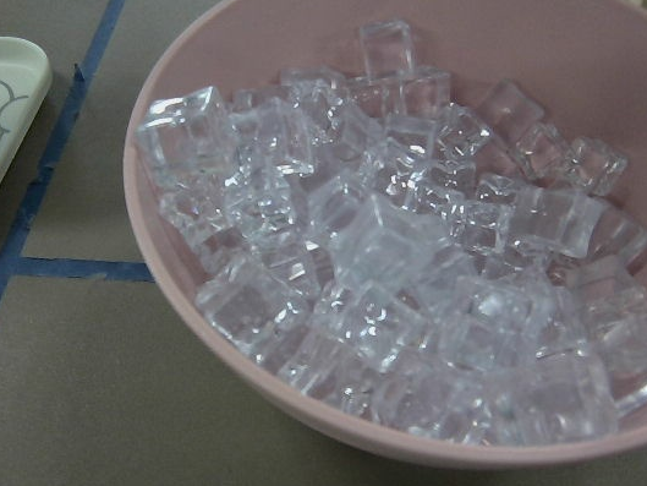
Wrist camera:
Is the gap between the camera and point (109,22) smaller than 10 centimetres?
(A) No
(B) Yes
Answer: A
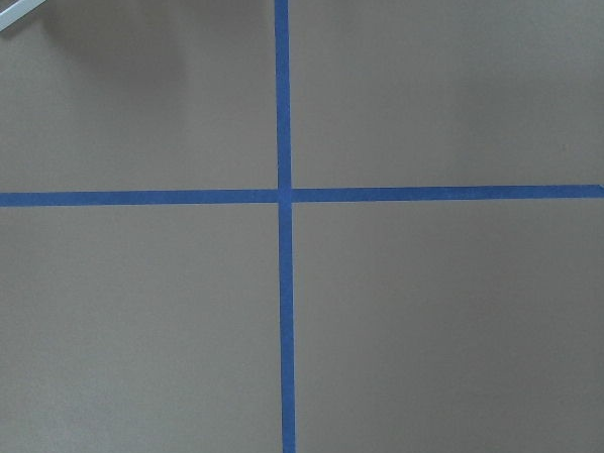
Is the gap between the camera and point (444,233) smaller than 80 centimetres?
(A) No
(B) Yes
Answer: B
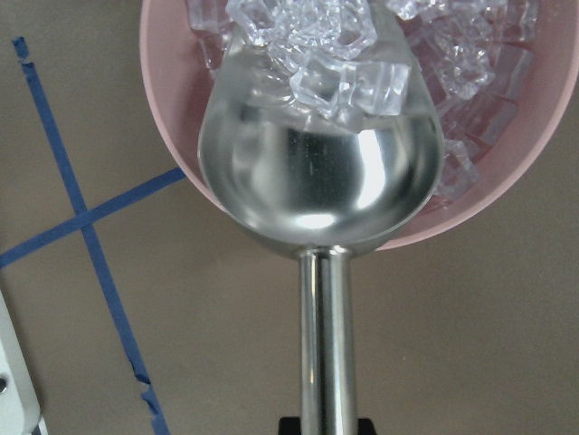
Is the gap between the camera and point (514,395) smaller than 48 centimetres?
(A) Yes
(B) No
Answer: A
